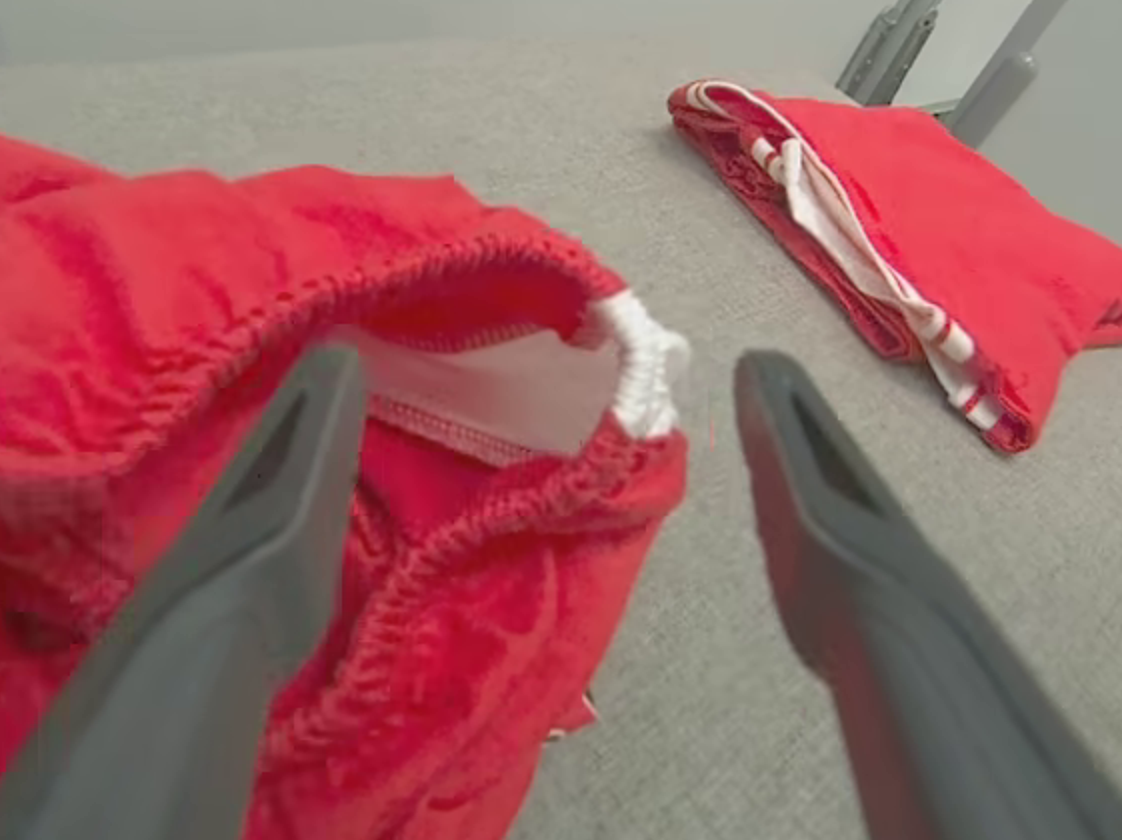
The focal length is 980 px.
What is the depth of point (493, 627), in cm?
16.3
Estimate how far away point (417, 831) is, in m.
0.152
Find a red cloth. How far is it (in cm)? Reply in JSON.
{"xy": [987, 287], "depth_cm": 39.1}
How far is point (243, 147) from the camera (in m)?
0.329
